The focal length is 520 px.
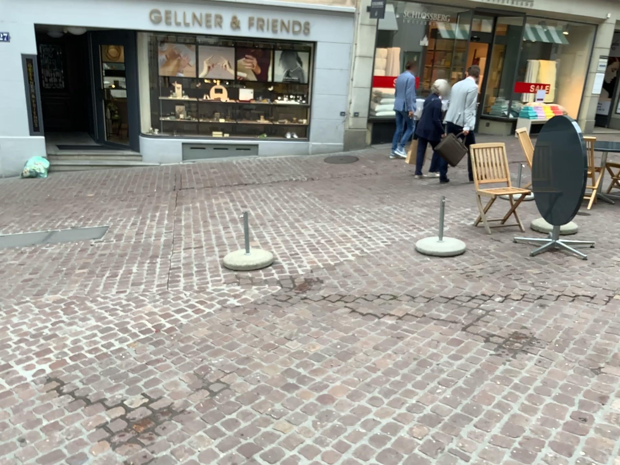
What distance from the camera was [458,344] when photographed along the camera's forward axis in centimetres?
315

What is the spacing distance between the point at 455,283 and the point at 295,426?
2226mm

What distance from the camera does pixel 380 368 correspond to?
2904 mm

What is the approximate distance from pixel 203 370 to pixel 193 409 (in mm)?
383

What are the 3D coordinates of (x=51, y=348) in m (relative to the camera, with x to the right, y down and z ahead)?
(-1.59, 0.73, 3.26)

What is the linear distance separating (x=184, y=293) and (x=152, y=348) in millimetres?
933

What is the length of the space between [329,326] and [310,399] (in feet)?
2.86

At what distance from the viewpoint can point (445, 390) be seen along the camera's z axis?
8.76 feet

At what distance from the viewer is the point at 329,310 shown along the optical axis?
372 centimetres

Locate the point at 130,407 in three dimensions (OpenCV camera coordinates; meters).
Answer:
(-0.87, 0.87, 2.61)

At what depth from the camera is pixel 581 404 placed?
8.27ft

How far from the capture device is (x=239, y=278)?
4414 mm

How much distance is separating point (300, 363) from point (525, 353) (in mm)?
1306

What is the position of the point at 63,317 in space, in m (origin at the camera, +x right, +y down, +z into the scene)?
(-1.73, 0.61, 3.73)

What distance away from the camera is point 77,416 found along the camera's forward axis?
2.55m

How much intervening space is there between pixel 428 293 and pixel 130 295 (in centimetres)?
232

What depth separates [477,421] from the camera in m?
2.41

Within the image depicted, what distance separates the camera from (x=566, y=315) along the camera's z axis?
3537 millimetres
